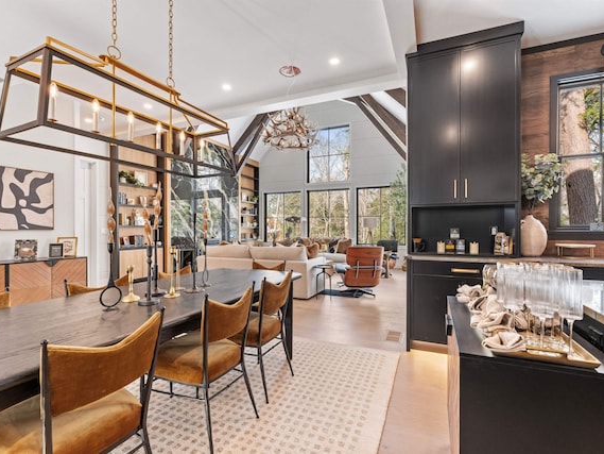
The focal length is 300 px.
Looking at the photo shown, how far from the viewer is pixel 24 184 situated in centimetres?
455

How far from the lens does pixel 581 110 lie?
3086 mm

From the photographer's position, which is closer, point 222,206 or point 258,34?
point 258,34

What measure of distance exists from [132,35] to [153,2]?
672 mm

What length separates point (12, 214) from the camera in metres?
4.43

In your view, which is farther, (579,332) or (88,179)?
(88,179)

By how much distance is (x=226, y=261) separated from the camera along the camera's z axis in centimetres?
568

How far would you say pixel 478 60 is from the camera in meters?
2.98

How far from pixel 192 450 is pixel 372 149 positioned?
31.5 ft

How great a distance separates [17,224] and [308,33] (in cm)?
479

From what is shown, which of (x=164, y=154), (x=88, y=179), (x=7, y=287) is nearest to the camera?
(x=164, y=154)

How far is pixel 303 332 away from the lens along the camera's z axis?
144 inches

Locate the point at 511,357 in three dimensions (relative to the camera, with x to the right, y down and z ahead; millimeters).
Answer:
(750, 468, 1063)

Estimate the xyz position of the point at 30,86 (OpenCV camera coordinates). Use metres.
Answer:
(-3.99, -2.06, 4.59)

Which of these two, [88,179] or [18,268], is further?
[88,179]

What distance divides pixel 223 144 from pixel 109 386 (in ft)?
31.6

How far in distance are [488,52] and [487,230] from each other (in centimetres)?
179

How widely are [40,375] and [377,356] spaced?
8.58ft

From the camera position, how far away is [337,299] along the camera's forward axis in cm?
526

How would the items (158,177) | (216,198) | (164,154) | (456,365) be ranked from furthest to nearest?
(216,198), (158,177), (164,154), (456,365)

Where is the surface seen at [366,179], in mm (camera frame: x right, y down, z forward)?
(2179, -1594, 10070)

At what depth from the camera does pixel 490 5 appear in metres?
2.56

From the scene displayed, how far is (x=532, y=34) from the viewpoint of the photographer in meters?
2.96
